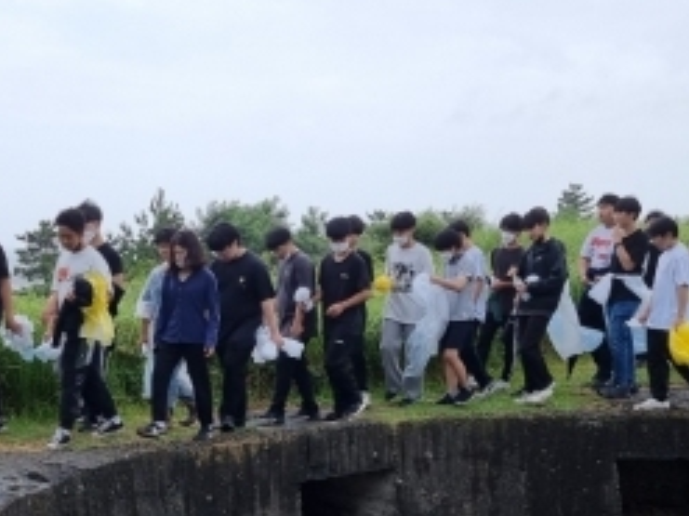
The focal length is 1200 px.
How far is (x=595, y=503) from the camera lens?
1101 cm

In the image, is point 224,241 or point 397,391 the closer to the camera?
point 224,241

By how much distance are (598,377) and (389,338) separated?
2317mm

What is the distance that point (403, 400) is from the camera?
11524 millimetres

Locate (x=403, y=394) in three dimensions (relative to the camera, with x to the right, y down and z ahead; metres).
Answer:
(0.55, 1.30, 11.53)

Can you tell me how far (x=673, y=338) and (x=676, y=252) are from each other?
698 millimetres

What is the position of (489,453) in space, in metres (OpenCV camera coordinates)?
(1.28, 1.74, 10.79)

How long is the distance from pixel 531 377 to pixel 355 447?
2.14 meters

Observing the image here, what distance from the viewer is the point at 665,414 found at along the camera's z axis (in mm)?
10996

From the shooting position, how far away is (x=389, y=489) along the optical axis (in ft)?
34.0

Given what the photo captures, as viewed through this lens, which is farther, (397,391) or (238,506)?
(397,391)

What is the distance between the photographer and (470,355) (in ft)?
39.8

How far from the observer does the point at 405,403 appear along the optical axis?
11478mm

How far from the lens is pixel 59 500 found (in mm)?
7559

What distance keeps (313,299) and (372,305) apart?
3.68 metres

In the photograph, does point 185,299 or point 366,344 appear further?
point 366,344

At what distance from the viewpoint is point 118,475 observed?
27.2 ft

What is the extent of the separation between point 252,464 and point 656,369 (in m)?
3.74

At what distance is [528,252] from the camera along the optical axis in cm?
1106

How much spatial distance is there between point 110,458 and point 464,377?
4.14 metres

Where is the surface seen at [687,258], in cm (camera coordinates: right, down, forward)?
(271, 3, 1015)
